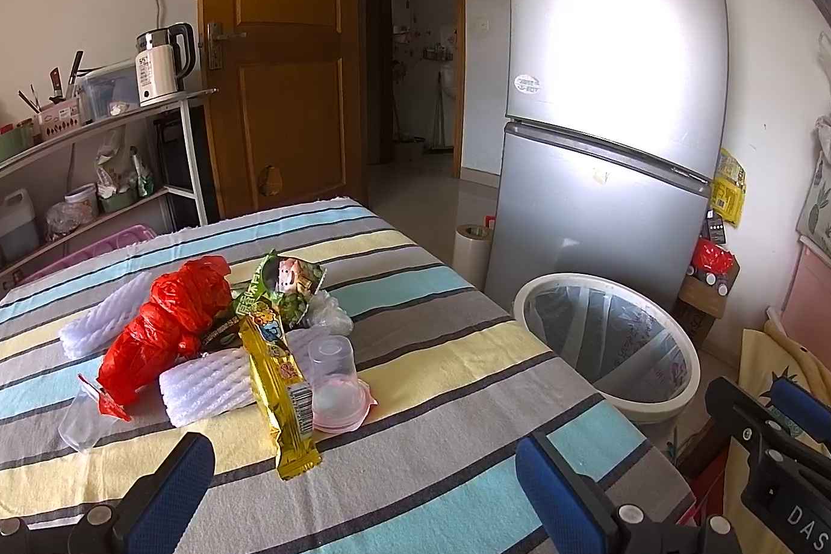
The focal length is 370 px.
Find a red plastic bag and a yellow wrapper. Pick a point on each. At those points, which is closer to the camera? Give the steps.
Red plastic bag: at (182, 308), depth ≈ 22.3 cm
Yellow wrapper: at (279, 386), depth ≈ 18.8 cm
Depths: 18.8 < 22.3
Answer: yellow wrapper
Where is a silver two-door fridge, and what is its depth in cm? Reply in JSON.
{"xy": [643, 115], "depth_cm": 46.6}
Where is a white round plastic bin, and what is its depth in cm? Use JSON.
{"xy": [619, 340], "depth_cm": 43.3}
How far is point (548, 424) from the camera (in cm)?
20.3
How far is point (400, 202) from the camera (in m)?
2.057
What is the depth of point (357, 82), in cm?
141.3
